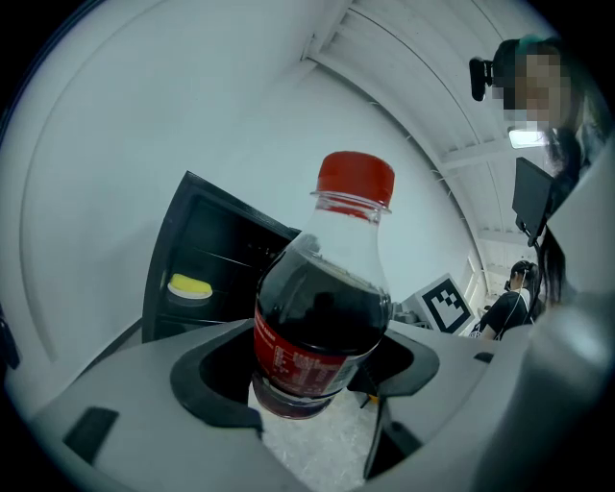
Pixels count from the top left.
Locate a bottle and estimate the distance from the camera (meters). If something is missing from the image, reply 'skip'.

322,317, 0.07 m

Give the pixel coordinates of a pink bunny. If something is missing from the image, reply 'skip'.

skip

